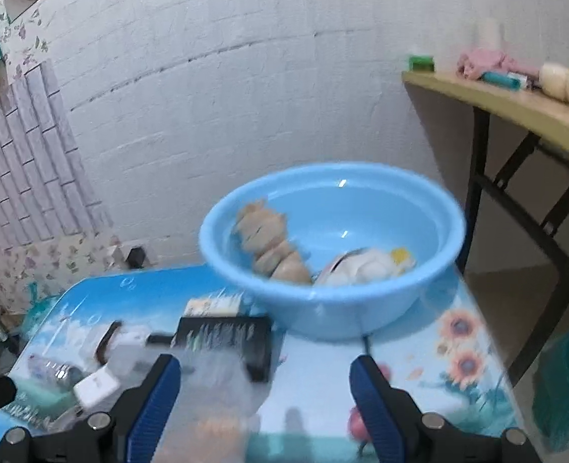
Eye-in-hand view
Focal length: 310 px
Where in the image can you see a brown plush toy?
Answer: 268,244
